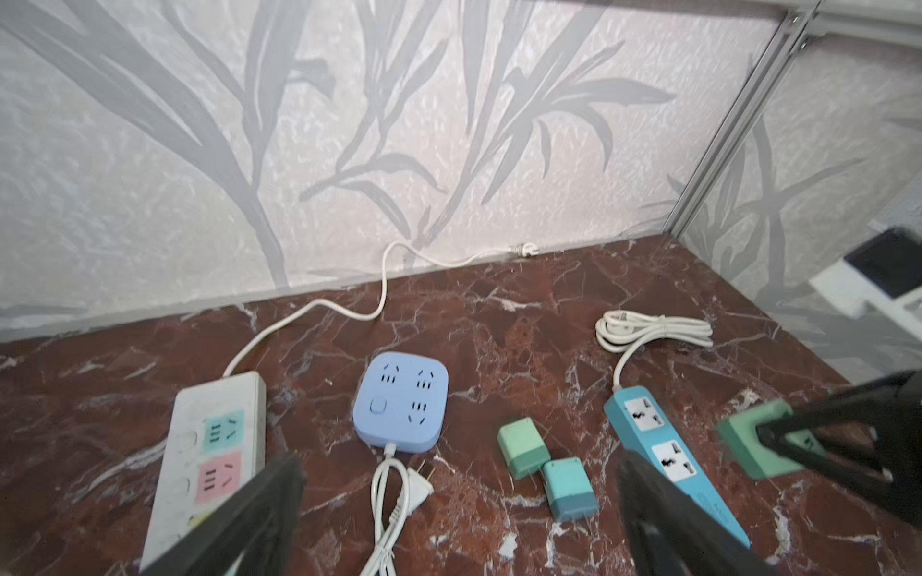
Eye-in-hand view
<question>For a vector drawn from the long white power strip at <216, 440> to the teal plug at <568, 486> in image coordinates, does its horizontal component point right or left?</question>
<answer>Right</answer>
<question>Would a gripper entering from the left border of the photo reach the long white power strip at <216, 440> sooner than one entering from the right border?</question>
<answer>Yes</answer>
